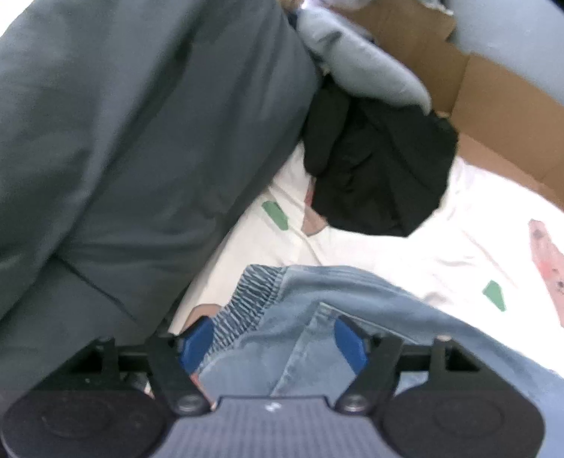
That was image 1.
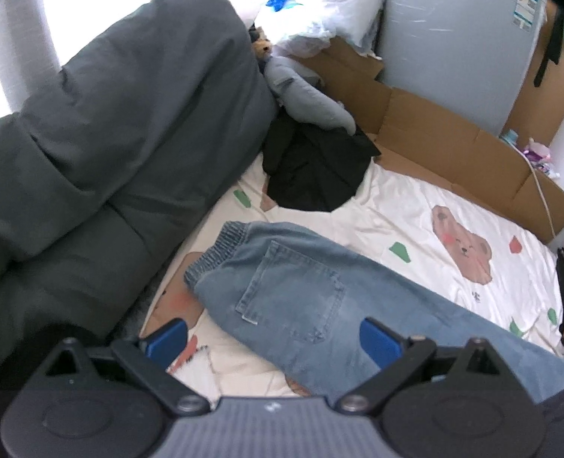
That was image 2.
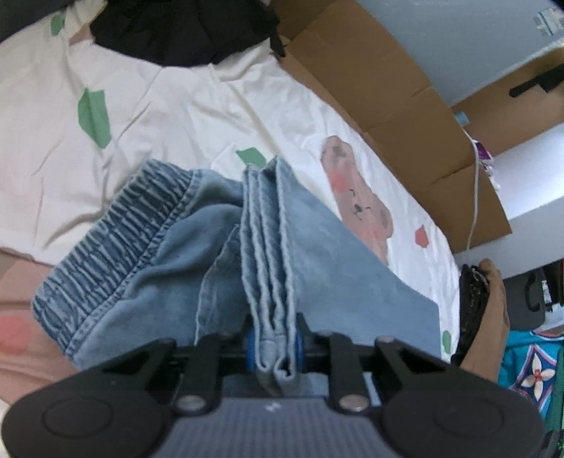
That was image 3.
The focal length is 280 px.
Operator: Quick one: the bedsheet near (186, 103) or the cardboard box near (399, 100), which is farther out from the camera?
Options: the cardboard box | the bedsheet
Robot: the cardboard box
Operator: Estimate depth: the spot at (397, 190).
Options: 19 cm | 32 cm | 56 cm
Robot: 56 cm
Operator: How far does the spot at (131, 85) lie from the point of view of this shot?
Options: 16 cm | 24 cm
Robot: 24 cm
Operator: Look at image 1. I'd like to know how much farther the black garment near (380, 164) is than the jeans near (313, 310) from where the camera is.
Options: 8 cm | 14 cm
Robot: 8 cm
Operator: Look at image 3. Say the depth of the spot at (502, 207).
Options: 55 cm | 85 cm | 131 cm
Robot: 55 cm
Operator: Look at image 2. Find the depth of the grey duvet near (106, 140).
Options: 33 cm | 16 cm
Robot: 33 cm
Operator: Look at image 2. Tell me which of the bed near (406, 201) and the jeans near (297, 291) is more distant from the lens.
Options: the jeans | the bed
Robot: the bed
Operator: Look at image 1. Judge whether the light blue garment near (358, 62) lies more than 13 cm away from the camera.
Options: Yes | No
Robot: Yes
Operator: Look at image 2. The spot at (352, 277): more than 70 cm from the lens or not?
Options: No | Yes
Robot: No
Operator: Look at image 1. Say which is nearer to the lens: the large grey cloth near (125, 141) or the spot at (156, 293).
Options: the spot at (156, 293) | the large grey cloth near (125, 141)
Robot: the large grey cloth near (125, 141)
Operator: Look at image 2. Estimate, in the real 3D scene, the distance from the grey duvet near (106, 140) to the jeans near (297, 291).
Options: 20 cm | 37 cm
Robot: 37 cm
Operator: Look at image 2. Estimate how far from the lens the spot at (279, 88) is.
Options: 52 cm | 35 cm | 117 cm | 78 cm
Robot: 52 cm
